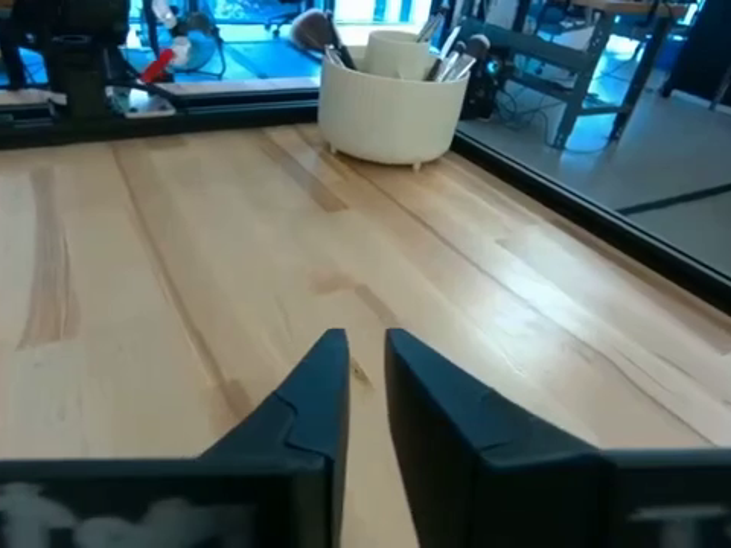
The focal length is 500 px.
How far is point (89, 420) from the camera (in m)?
0.231
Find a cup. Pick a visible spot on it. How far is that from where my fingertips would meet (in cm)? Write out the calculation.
Where the fingertips would meet: at (375, 353), depth ≈ 10.9 cm
Cup: at (396, 55), depth ≈ 46.2 cm
Ahead = object depth - fingertip depth = 46.2 - 10.9 = 35.3 cm
Right of the fingertips ≈ 5.4 cm
Down from the fingertips ≈ -21.8 cm
Distance = √(ahead² + right² + down²) = √(35.3² + 5.4² + (-21.8)²) = 41.8 cm
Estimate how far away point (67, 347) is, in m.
0.266
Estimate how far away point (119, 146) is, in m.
0.487
